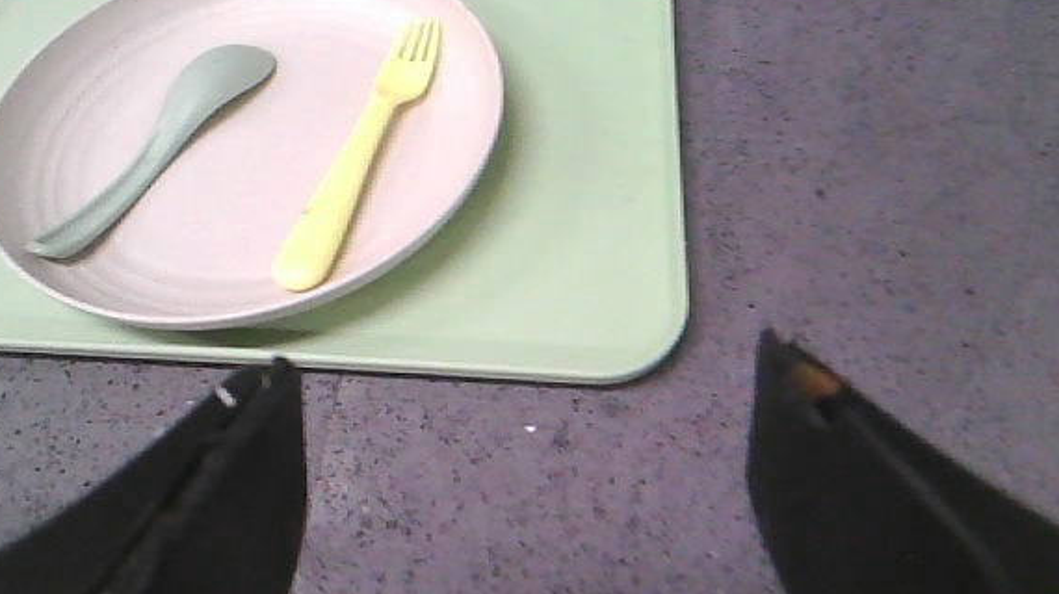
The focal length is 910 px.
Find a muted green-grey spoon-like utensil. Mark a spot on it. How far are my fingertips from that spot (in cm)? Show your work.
Where the fingertips would meet: at (526, 424), depth ≈ 11.7 cm
Muted green-grey spoon-like utensil: at (222, 73), depth ≈ 43.2 cm
Ahead = object depth − fingertip depth = 43.2 − 11.7 = 31.5 cm
Right of the fingertips ≈ -13.5 cm
Down from the fingertips ≈ -7.9 cm
Distance = √(ahead² + right² + down²) = √(31.5² + (-13.5)² + (-7.9)²) = 35.2 cm
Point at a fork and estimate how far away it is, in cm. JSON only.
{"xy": [313, 245], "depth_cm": 37.5}
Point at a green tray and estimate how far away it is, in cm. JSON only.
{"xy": [552, 279], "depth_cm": 36.4}
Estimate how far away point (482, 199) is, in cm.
39.4
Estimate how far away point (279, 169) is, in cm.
41.2
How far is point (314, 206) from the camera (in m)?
0.390
